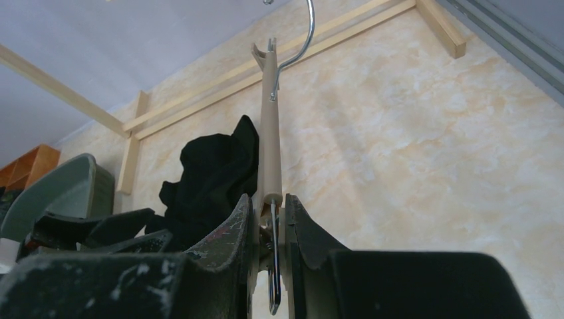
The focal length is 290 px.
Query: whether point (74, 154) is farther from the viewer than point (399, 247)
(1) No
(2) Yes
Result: 2
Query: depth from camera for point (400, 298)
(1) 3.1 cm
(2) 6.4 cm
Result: 1
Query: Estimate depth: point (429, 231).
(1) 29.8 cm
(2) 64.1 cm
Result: 1
